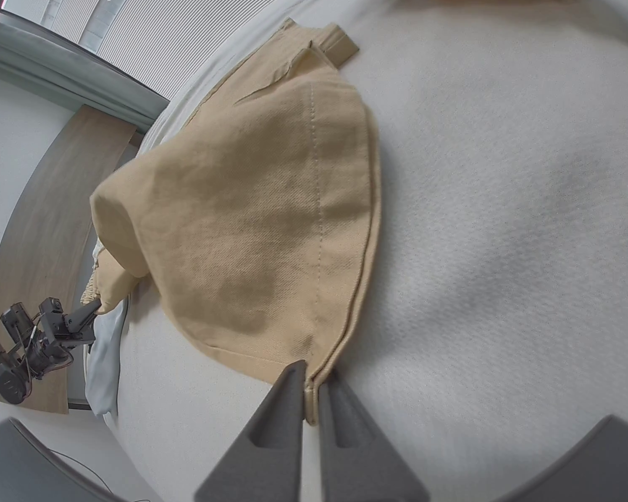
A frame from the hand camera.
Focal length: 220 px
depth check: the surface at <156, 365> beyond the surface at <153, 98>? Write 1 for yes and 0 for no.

0

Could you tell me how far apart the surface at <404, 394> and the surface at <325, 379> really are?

approx 28 mm

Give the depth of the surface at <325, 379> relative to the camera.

Depth: 73 mm.

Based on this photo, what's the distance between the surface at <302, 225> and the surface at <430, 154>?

About 58 mm, straight-line.

